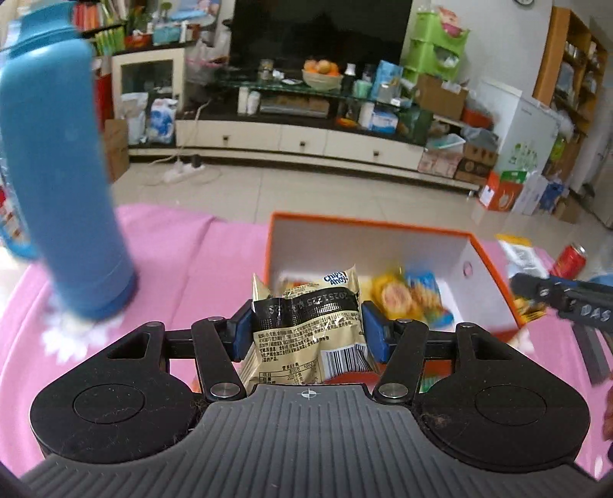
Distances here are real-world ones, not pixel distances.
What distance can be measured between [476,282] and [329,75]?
1.322 m

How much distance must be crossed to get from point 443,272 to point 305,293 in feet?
1.132

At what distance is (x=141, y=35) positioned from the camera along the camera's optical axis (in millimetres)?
1057

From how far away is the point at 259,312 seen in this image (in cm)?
12.6

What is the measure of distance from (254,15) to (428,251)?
63.28 inches

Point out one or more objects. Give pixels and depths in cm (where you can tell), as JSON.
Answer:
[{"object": "dark flat bar", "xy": [594, 353]}, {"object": "tall blue thermos", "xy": [65, 184]}, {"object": "open orange box", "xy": [487, 261], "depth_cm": 33.3}, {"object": "pink tablecloth", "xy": [184, 261], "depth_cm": 39.0}, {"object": "beige Chips Ahoy cookie packet", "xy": [307, 330], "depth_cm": 12.5}]

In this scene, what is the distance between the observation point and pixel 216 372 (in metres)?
0.067

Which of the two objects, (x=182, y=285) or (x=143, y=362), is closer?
(x=143, y=362)

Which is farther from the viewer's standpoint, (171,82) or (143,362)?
(171,82)

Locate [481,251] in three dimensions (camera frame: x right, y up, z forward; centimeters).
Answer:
(23.3, -1.4, 34.8)

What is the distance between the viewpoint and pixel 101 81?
107.8 centimetres

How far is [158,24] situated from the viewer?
105.6 cm

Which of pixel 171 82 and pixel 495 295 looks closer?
pixel 495 295

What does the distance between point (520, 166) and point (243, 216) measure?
1851mm

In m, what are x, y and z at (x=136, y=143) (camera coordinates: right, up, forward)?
(-1.006, 0.560, 1.342)

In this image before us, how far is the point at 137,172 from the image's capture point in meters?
1.330

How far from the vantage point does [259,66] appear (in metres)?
1.362

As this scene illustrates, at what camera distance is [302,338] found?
0.406ft
